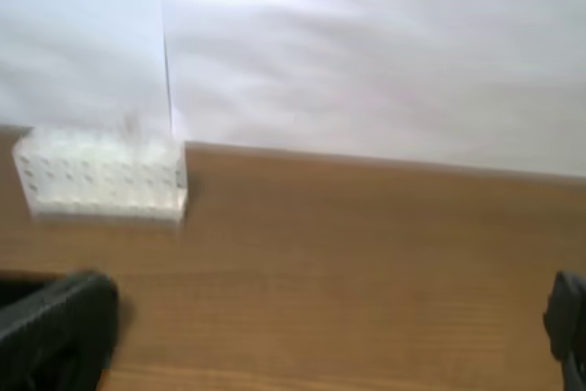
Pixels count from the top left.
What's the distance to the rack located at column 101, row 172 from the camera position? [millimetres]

Roughly 518 millimetres.

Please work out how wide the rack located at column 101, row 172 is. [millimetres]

I'd say 107 millimetres.

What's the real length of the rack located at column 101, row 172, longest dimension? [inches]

Around 7.4 inches long.

